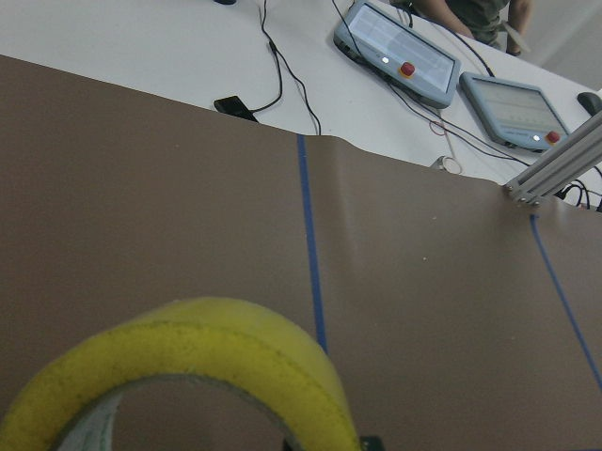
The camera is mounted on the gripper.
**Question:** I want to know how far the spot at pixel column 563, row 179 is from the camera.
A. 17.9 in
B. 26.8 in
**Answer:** B.

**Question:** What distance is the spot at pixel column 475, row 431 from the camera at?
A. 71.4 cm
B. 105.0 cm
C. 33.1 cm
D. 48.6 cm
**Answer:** D.

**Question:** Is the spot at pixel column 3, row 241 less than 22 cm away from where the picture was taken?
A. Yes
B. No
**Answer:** B.

